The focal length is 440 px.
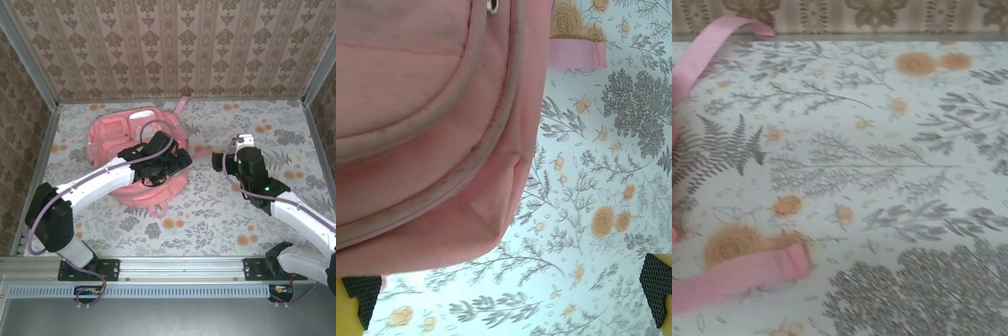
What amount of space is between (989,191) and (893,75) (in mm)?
161

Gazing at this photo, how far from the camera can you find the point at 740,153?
0.385 m

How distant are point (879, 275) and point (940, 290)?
4.1cm

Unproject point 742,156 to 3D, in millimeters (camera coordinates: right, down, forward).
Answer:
(-85, -10, 382)

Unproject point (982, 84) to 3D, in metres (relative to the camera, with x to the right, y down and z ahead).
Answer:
(0.135, -0.079, 0.436)

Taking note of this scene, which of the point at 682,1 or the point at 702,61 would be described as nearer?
the point at 702,61

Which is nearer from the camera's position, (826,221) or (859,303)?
(859,303)

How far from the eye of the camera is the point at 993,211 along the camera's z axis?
33.8 cm

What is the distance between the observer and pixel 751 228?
332 millimetres

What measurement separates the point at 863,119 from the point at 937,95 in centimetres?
7.6

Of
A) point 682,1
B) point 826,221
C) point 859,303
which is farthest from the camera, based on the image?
point 682,1

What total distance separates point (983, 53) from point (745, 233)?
0.305 metres

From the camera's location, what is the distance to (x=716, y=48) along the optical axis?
1.503 feet

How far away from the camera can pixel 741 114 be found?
1.371ft

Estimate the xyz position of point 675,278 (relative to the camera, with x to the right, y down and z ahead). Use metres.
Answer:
(-0.118, 0.079, 0.304)

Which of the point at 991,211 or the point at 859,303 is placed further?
the point at 991,211

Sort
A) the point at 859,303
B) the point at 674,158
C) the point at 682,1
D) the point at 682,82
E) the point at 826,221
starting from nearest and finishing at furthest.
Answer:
1. the point at 859,303
2. the point at 826,221
3. the point at 674,158
4. the point at 682,82
5. the point at 682,1

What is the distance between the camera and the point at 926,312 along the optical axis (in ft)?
0.936

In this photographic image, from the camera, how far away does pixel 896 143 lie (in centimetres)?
38.8

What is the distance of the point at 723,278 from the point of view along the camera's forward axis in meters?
0.297

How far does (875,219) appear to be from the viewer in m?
0.335

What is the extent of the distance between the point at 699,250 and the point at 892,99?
223mm

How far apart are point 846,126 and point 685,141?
14.8cm
